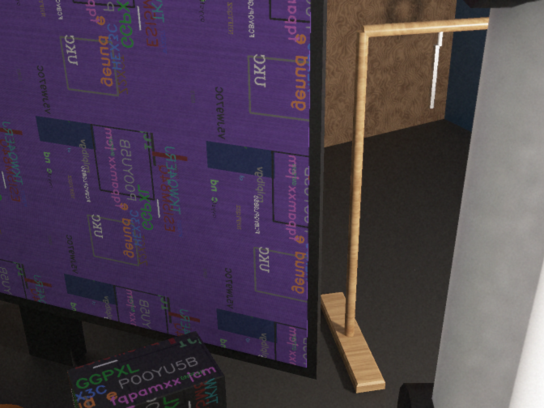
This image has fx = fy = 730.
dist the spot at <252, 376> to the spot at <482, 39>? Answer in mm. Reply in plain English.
About 769 mm apart.

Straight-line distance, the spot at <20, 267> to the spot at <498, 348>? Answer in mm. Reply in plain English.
It comes to 479 mm.

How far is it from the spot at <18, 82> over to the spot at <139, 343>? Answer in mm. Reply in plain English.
Around 323 mm, point to point.

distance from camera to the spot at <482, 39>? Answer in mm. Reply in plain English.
Estimated at 1243 mm.

